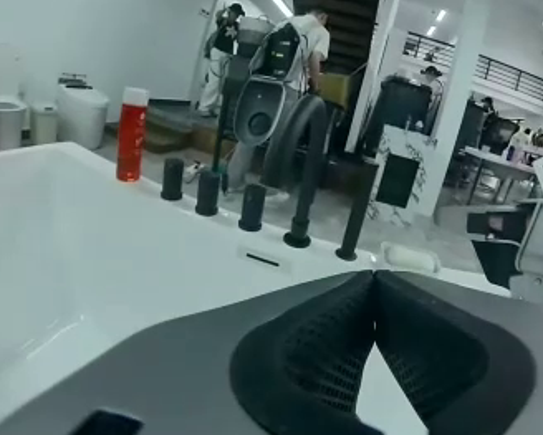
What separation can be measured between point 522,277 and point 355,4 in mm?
4285

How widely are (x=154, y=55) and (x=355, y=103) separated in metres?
3.098

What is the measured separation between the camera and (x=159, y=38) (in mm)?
3307

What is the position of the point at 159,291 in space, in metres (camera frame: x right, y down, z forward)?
(-0.176, 0.118, 0.419)

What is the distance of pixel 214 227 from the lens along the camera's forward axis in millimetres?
574

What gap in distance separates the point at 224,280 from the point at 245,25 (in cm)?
307.2

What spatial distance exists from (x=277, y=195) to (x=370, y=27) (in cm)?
326.0

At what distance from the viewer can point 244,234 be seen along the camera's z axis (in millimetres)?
563

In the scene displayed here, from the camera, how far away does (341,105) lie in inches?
93.61

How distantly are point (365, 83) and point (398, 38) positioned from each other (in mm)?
1641

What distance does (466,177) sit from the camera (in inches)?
96.42

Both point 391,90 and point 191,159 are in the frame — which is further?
point 191,159

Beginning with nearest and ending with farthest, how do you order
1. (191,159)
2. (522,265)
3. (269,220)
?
(522,265) < (269,220) < (191,159)

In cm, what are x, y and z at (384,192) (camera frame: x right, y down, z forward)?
(100.6, -19.6, 211.8)

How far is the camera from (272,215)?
2.072 metres

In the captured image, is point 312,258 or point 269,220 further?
point 269,220

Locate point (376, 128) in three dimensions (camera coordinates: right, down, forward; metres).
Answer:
(1.177, -1.020, 2.591)

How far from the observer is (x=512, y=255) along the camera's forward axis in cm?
16.0

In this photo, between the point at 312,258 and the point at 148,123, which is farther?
the point at 148,123

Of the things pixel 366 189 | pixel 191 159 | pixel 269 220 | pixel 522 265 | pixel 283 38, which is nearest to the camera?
pixel 522 265

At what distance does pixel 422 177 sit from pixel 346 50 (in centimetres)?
320.6

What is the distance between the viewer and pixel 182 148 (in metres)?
3.239

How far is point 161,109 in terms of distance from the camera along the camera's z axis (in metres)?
3.788
